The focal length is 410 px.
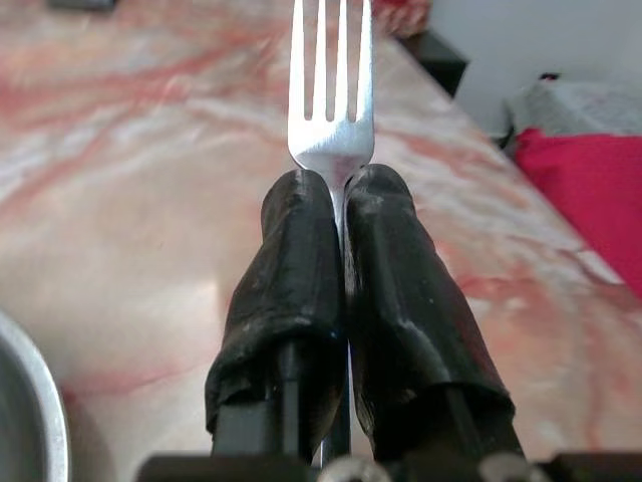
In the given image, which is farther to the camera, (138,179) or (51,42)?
(51,42)

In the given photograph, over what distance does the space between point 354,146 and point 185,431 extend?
0.414 feet

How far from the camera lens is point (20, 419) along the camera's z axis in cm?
13.2

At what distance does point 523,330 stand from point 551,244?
0.089 meters

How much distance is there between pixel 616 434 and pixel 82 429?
229 mm

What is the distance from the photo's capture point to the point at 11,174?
24.1 centimetres

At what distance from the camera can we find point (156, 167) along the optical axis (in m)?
0.266

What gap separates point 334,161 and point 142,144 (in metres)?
0.220

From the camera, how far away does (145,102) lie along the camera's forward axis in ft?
1.050

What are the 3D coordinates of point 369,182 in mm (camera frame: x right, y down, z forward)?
(11, -13, 91)

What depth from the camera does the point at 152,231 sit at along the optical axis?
0.224m

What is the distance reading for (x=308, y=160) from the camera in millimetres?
109

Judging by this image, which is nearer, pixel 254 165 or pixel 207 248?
pixel 207 248

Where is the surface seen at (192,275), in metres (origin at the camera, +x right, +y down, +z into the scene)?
(-0.066, 0.019, 0.207)

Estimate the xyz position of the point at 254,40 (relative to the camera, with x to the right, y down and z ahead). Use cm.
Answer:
(-7.4, -21.9, 44.6)

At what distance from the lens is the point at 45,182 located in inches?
9.45

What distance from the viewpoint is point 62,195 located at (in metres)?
0.234

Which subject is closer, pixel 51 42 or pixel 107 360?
pixel 107 360

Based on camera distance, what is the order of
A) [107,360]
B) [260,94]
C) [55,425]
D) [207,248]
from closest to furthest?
[55,425] < [107,360] < [207,248] < [260,94]

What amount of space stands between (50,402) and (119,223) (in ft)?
0.378

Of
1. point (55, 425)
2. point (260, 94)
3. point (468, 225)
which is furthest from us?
point (260, 94)

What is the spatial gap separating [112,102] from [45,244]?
0.153 meters

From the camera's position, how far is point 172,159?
0.900 feet
